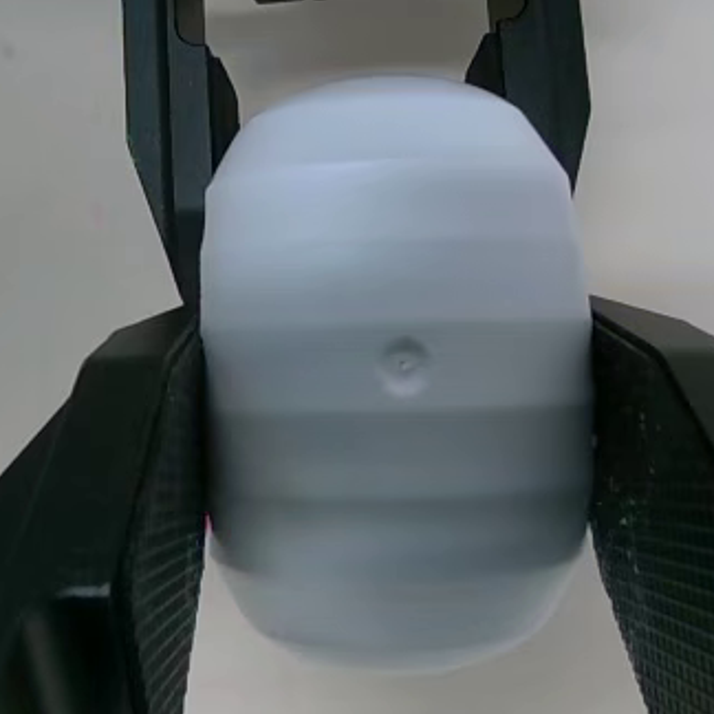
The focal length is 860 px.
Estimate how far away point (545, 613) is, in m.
0.09
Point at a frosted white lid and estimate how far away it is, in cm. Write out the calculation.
Location: (391, 463)
Edge pixels: (208, 370), (589, 370)
Apparent size = 589 - 208 = 381 px
True size ≈ 3.9 cm
Distance = focal length * true size / apparent size = 860 * 3.9 / 381 = 8.8 cm
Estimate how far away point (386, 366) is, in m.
0.08
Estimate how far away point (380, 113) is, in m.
0.09
